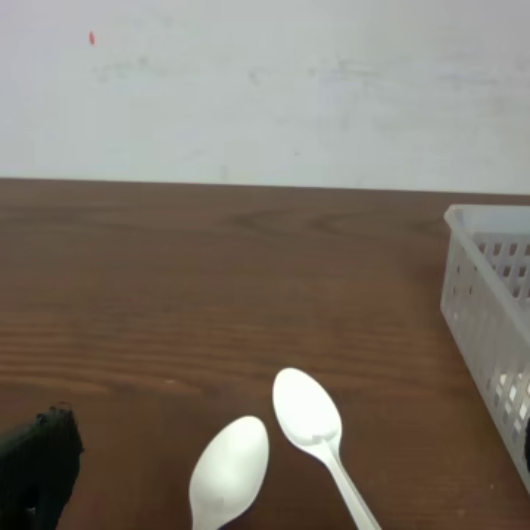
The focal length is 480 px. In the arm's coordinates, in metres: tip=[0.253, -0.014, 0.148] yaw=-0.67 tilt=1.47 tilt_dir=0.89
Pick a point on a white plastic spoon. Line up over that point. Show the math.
White plastic spoon: pixel (227, 477)
Where the gripper would land: below the image
Error right in the image ~ -0.027 m
Error up in the image ~ 0.092 m
Image right, in the arm's axes = (cos(yaw), sin(yaw)) = (cos(-0.67), sin(-0.67)) = (0.784, -0.621)
Image up, in the arm's axes = (-sin(yaw), cos(yaw)) = (0.621, 0.784)
Move = error right * image right + error up * image up = -0.027 * (0.784, -0.621) + 0.092 * (0.621, 0.784) = (0.036, 0.089) m
Goal = tip + move = (0.253, -0.014) + (0.036, 0.089) = (0.289, 0.075) m
Distance to move = sqrt(0.036**2 + 0.089**2) = 0.096 m
Lined up before moving (within 0.02 m)? 0.096 >= 0.02, so no
